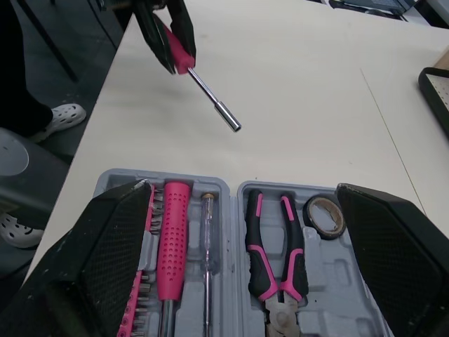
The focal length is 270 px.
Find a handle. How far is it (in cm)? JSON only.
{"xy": [293, 283], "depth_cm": 22.1}
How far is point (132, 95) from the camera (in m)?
0.336
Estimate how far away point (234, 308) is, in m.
0.202
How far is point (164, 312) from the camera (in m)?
0.197
